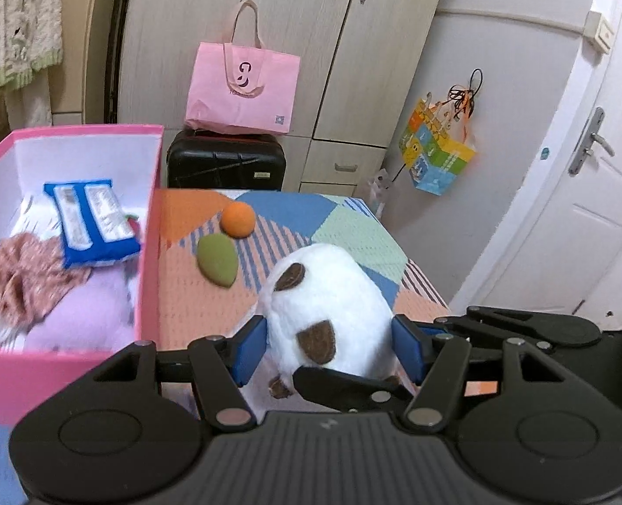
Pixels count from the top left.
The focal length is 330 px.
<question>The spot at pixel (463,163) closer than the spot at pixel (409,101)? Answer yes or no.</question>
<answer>yes</answer>
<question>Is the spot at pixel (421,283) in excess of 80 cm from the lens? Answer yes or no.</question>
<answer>no</answer>
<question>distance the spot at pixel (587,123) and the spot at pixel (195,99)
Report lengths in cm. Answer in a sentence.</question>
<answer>distance from the spot at pixel (587,123) to the spot at pixel (195,99) is roughly 109.6 cm</answer>
